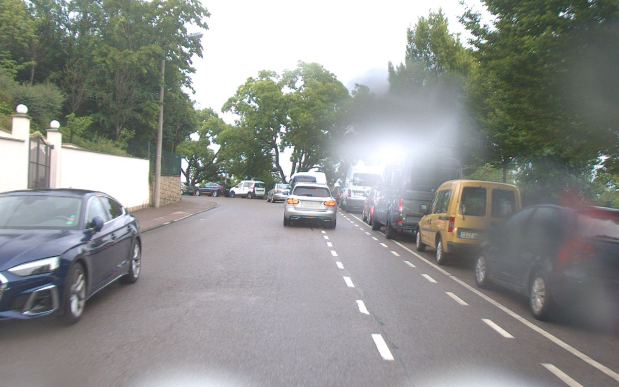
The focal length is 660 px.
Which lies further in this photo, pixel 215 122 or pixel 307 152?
pixel 215 122

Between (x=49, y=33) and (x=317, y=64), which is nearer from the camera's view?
(x=49, y=33)

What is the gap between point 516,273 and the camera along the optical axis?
31.1 feet

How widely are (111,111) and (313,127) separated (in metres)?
40.5

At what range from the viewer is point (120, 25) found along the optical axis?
3237 centimetres

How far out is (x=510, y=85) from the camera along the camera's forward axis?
11487 mm

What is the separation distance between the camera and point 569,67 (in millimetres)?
9519

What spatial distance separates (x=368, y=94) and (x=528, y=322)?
197ft

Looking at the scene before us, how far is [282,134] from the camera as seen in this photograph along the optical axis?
66.7 meters

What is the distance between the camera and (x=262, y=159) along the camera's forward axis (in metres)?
75.3

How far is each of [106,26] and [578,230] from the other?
97.2ft

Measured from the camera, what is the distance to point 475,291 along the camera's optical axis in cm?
1031

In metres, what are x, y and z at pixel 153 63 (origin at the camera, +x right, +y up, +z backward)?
(-7.45, 5.90, -31.70)

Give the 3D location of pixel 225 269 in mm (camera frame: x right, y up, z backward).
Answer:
(-1497, -1283, -11859)

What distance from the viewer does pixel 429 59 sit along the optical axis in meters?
27.1

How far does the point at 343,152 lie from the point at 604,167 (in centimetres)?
5101

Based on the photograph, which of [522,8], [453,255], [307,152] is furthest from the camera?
[307,152]

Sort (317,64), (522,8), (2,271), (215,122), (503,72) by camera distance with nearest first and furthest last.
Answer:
(2,271)
(522,8)
(503,72)
(317,64)
(215,122)

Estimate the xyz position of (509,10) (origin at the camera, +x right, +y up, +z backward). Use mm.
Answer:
(3239, 2829, -10592)

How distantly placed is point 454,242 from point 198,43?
24.4 m

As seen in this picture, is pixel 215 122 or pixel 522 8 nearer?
pixel 522 8

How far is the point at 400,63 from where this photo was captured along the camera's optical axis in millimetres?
26670

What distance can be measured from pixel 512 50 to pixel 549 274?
4.15 meters
